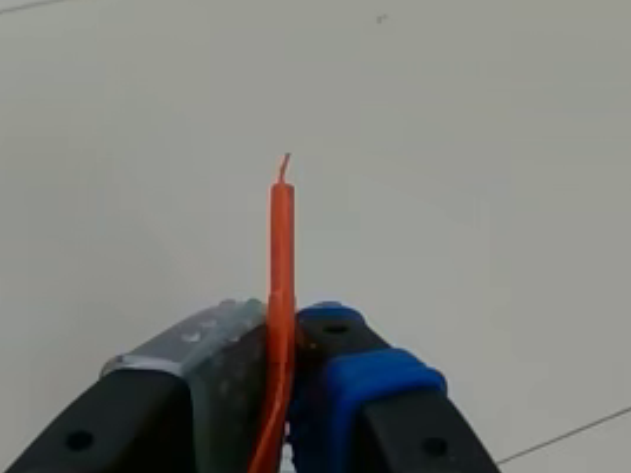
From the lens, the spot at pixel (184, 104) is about 36.3 centimetres away.
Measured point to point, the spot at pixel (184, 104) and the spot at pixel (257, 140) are 3.3 centimetres apart.
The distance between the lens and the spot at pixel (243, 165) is 34.6 centimetres.
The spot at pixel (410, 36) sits 39.1 centimetres from the camera.
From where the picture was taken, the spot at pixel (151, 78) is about 36.9 centimetres away.
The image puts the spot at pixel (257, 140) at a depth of 35.4 centimetres.
